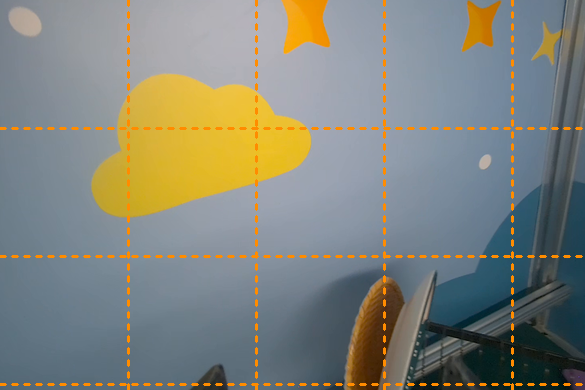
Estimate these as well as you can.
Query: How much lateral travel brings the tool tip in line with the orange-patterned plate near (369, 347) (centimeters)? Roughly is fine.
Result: right: 4
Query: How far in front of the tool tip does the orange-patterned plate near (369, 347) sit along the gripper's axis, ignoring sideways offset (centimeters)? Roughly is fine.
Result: 14
